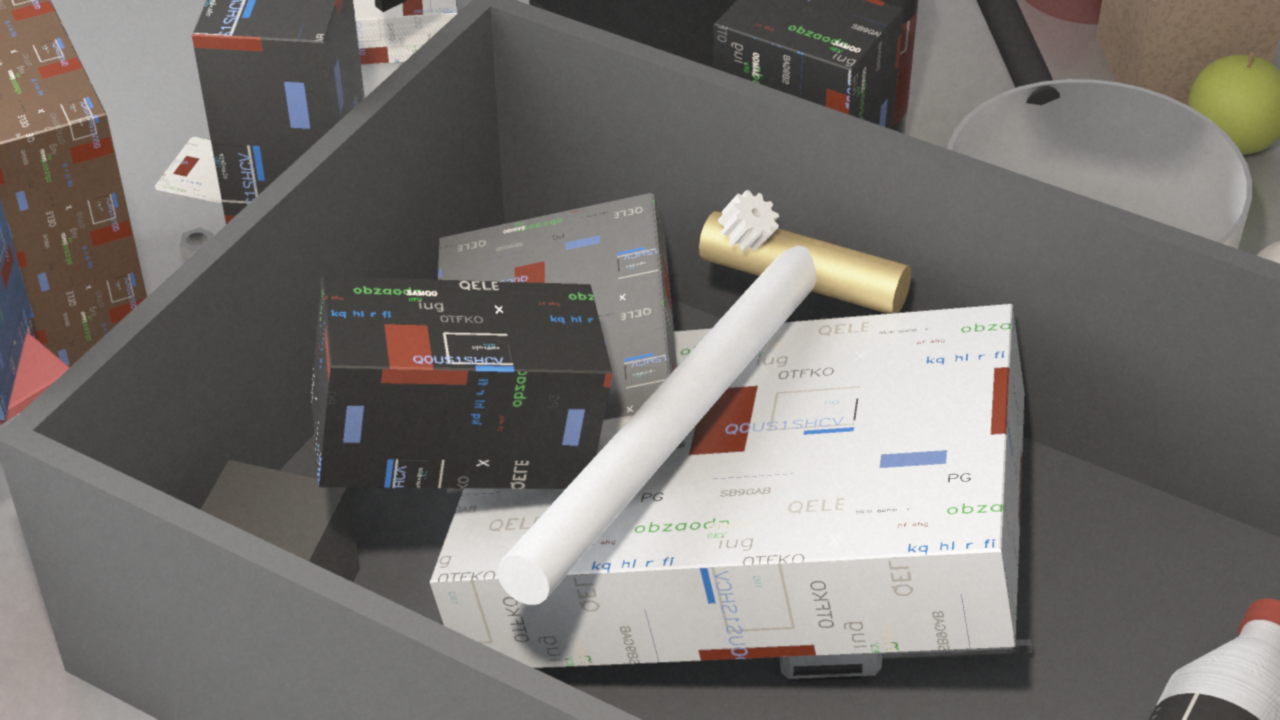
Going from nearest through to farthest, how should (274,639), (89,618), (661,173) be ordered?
(274,639), (89,618), (661,173)

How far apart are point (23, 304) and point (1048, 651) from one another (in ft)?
1.742

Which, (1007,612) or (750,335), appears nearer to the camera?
(1007,612)

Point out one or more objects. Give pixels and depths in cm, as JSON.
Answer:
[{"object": "gear", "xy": [748, 221], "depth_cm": 113.3}, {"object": "hammer", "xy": [695, 390], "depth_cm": 103.5}]

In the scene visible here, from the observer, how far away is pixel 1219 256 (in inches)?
41.95

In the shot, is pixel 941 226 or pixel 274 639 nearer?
pixel 274 639

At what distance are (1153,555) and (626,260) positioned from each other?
1.036 feet

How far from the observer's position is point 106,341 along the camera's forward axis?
1028mm

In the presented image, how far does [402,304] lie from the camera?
3.272ft

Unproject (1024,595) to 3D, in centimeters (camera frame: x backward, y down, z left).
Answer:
(-113.0, 12.1, -19.8)

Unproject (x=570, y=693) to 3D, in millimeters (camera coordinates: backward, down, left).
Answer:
(-880, 134, 28)

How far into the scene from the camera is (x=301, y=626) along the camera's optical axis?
94.4cm

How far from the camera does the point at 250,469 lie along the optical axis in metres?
1.108

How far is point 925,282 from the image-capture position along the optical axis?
1176mm

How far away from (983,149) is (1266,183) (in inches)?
7.95

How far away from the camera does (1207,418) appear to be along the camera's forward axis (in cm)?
113.1

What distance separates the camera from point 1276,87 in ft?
4.434

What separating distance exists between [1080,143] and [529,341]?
1.539 feet
